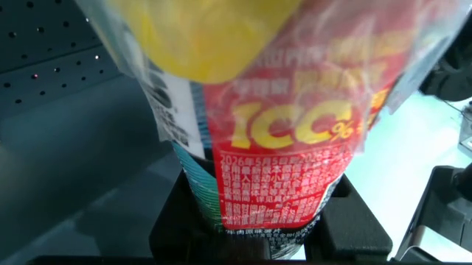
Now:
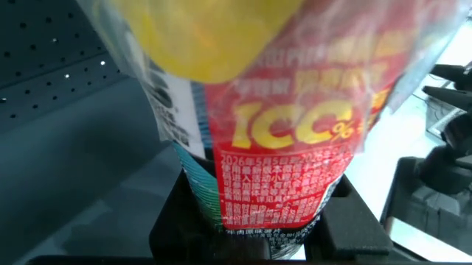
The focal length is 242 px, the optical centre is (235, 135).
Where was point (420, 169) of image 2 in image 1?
[458, 180]
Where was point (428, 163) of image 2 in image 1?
[468, 173]
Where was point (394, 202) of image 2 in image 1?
[425, 212]
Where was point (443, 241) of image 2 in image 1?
out of view
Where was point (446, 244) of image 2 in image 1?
out of view
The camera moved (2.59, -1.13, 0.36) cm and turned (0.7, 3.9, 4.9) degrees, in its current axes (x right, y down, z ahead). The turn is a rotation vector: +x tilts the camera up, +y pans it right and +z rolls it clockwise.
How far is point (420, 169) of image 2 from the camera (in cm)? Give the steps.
Same point in image 1: (458, 180)
Lens distortion: small
With the camera's turn undone = (458, 180) rotated by (-0.7, -3.9, -4.9) degrees = (433, 163)
Disparity in x = 433 − 420 = 13 px
Pixels from centre = 433 − 235 = 198 px
Depth = (focal length × move right − pixels from centre × move ahead) / disparity = (242 × 2.59 − 198 × 0.36) / 13 = (626.78 − 71.28) / 13 = 555.5 / 13 = 42.7 cm
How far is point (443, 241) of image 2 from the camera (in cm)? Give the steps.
Same point in image 1: out of view, so can't triangulate
Depth ≈ 36.5 cm
